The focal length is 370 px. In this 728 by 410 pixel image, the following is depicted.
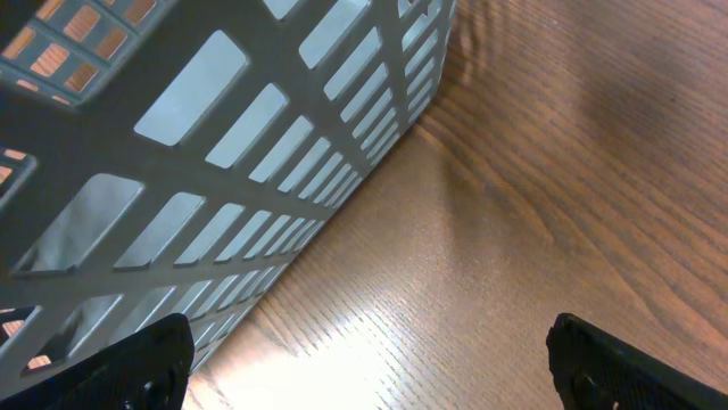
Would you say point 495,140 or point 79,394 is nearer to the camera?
point 79,394

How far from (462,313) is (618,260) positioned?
0.108 meters

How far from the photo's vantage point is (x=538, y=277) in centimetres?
25.1

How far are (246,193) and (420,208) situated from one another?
6.85 inches

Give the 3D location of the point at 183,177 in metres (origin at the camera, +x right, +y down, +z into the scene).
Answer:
(-0.045, -0.007, 0.090)

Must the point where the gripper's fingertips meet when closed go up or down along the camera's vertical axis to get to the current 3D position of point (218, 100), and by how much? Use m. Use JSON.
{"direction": "up", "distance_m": 0.057}

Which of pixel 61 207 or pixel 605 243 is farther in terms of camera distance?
pixel 605 243

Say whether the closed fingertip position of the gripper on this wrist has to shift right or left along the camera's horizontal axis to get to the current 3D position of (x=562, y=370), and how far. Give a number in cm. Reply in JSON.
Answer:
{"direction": "right", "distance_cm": 4.7}

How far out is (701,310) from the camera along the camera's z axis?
228 millimetres

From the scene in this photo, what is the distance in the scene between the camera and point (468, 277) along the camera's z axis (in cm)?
26.0

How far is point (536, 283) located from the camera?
25.0cm

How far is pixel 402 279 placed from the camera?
0.269 meters

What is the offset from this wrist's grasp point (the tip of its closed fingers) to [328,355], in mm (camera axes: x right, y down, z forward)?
(-28, 77, 177)

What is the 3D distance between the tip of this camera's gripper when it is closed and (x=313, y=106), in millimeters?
70

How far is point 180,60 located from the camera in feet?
0.223

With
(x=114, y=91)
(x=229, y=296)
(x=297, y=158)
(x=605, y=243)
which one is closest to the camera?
(x=114, y=91)

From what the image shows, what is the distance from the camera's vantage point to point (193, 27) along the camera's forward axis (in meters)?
0.066

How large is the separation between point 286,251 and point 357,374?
0.117 meters

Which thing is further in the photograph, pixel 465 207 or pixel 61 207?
pixel 465 207

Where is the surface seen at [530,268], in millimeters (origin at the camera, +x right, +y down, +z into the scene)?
(112, 43, 253)

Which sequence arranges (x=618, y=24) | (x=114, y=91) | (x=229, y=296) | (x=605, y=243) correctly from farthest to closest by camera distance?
1. (x=618, y=24)
2. (x=605, y=243)
3. (x=229, y=296)
4. (x=114, y=91)

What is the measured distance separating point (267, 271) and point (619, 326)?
0.739ft

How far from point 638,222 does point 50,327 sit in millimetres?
301

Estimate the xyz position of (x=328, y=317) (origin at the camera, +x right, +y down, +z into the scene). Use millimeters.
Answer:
(-29, 84, 277)

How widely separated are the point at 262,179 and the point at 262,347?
0.669 ft

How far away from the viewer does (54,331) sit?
91 mm

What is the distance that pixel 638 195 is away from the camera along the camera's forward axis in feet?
0.805
